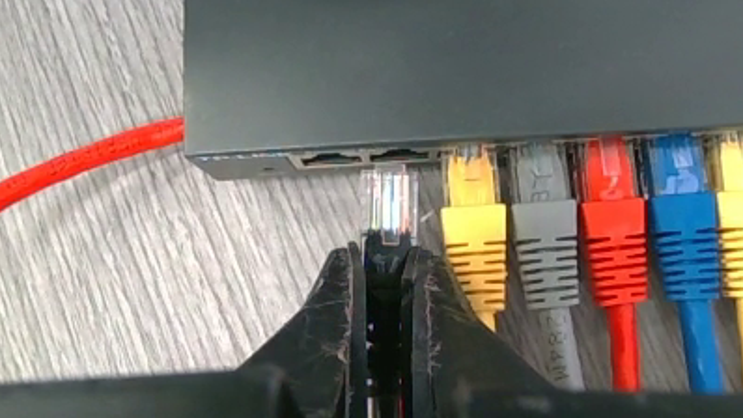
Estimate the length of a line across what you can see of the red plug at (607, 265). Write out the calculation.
Physical size ~ 1.2 cm
Endpoints: (586, 266), (645, 264)
Size in the image = sqrt((645 - 586)**2 + (266 - 264)**2) = 59 px
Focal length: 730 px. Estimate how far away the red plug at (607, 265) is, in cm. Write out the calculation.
Distance = focal length * physical size / size in the image = 730 * 1.2 / 59 = 14.8 cm
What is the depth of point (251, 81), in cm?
15.1
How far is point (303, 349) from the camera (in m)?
0.093
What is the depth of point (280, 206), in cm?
17.9
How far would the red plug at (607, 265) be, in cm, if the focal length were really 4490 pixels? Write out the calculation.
Distance = focal length * physical size / size in the image = 4490 * 1.2 / 59 = 91.3 cm
